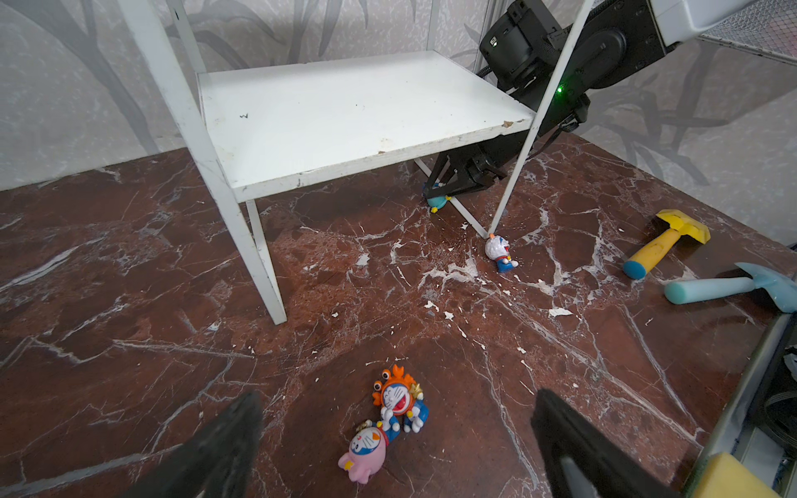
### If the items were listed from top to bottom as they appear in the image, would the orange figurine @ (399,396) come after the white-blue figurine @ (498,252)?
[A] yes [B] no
A

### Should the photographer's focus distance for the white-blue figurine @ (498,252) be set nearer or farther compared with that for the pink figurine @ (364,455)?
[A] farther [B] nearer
A

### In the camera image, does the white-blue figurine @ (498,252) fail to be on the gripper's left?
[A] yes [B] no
A

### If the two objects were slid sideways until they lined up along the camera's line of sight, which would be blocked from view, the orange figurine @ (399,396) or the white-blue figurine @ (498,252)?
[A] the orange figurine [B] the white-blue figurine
B

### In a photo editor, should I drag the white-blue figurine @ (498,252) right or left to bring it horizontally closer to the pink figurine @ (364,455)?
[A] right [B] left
B

